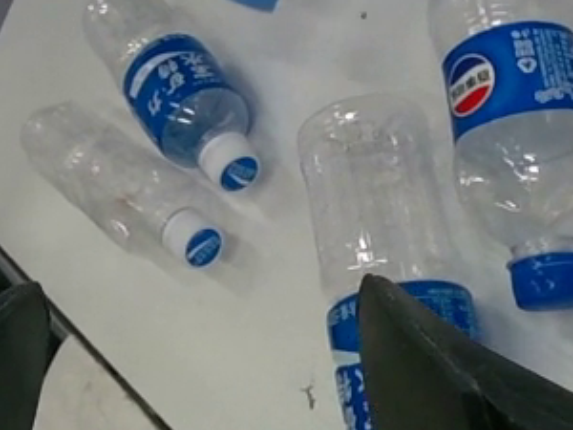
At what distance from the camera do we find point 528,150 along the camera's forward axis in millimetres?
302

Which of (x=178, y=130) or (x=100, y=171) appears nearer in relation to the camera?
(x=178, y=130)

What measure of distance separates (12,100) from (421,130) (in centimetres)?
48.0

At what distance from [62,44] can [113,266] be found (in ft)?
0.829

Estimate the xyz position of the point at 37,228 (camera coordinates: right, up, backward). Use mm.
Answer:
(-212, -11, -628)

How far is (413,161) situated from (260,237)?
4.72 inches

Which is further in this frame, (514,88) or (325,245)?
(325,245)

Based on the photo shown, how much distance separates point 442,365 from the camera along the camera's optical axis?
97 mm

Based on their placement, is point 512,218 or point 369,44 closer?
point 512,218

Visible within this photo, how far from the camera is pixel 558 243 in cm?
30.1

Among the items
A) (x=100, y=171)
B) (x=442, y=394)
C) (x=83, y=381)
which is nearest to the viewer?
(x=442, y=394)

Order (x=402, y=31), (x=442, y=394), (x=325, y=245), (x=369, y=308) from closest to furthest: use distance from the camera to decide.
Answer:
1. (x=442, y=394)
2. (x=369, y=308)
3. (x=325, y=245)
4. (x=402, y=31)

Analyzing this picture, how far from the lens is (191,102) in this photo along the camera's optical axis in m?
0.444

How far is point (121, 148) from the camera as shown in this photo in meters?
0.507

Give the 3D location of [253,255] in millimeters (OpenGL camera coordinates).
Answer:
(-21, -24, -455)

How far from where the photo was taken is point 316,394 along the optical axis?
1.311 ft

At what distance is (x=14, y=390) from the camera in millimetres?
122

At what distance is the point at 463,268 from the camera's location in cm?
36.1

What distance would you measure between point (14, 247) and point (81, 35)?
197 mm

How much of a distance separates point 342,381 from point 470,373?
229 millimetres

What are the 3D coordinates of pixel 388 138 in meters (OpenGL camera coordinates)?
(0.050, 0.038, -0.377)

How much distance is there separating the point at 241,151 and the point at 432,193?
0.387ft

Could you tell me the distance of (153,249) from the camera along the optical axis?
0.515m
